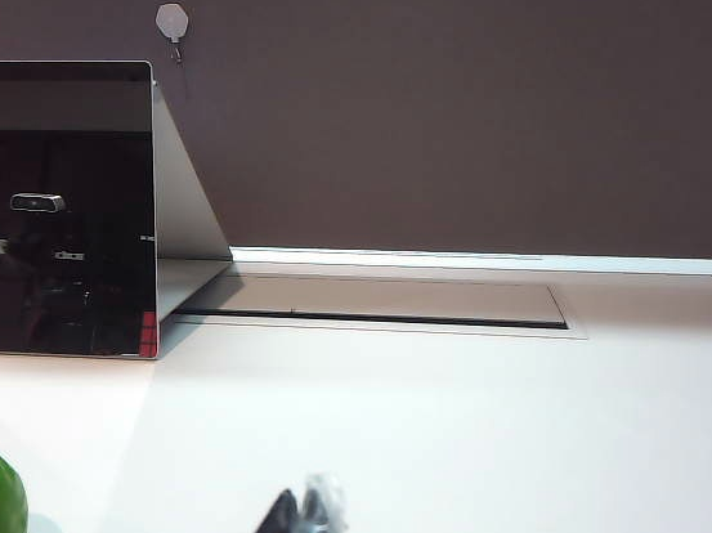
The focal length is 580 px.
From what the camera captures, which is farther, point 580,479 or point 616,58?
point 616,58

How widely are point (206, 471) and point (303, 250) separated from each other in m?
0.345

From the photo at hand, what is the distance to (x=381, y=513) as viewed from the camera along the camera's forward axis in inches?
12.76

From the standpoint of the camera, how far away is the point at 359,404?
0.418 m

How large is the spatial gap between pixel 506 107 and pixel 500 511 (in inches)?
15.41

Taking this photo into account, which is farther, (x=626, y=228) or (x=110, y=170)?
(x=626, y=228)

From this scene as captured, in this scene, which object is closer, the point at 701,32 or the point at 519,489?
the point at 519,489

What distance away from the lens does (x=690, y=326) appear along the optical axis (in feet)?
1.735

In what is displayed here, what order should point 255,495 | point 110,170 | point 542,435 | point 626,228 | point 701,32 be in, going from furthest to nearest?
point 626,228
point 701,32
point 110,170
point 542,435
point 255,495

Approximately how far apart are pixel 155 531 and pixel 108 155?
0.286 m

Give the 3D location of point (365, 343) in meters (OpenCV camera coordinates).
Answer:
(0.008, 0.066, 0.501)

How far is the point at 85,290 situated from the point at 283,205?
234 mm

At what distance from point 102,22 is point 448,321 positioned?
0.441 meters

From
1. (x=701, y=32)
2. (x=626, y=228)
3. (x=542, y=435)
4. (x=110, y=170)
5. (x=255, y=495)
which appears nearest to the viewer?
(x=255, y=495)

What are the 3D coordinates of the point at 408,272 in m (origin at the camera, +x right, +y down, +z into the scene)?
(0.059, 0.006, 0.648)

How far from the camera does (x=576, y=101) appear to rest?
568mm

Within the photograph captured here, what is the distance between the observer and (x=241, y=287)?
1.988 ft

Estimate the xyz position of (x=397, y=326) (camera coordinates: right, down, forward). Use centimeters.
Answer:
(3.7, 5.4, 52.9)

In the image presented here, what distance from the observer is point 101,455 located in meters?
0.369

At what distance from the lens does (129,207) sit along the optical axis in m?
0.466

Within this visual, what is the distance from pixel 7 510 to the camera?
26.2cm

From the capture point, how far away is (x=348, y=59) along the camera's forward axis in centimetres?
57.0

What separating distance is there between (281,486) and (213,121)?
398 millimetres
